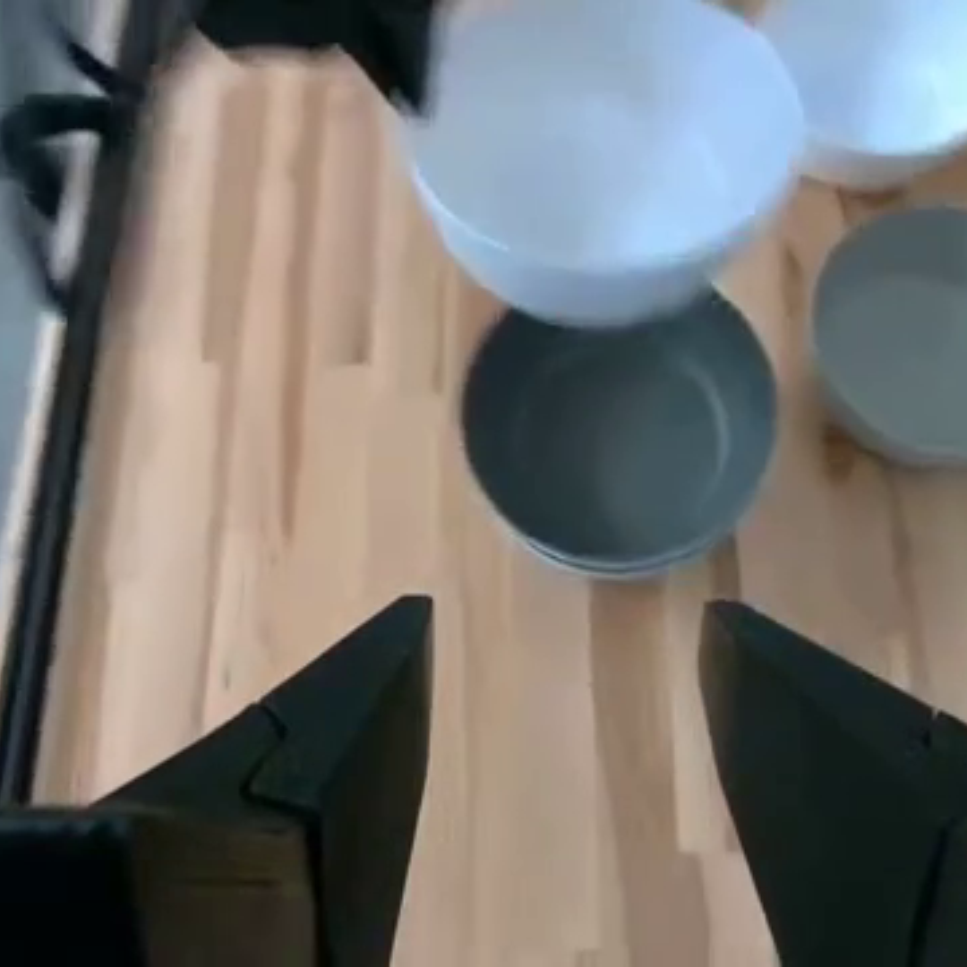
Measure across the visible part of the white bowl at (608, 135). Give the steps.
Physical size: about 16.2 cm
Edges: (415, 162), (793, 162)
Size in pixels = 793 - 415 = 378 px
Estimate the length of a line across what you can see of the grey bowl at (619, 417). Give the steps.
Physical size: about 16.0 cm
Edges: (468, 454), (775, 425)
Size in pixels = sqrt((775 - 468)^2 + (454 - 425)^2) = 308 px
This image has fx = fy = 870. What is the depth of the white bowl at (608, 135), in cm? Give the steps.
Depth = focal length * physical size / size in pixels = 870 * 16.2 / 378 = 37.3 cm
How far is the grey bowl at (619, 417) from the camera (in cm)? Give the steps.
Depth = focal length * physical size / size in pixels = 870 * 16.0 / 308 = 45.2 cm
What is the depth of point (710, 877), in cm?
46.0
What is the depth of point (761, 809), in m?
0.09
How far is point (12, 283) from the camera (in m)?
1.66
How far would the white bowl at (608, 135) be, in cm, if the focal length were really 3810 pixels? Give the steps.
Depth = focal length * physical size / size in pixels = 3810 * 16.2 / 378 = 163.3 cm
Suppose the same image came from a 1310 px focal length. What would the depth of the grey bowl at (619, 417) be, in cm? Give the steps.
Depth = focal length * physical size / size in pixels = 1310 * 16.0 / 308 = 68.1 cm
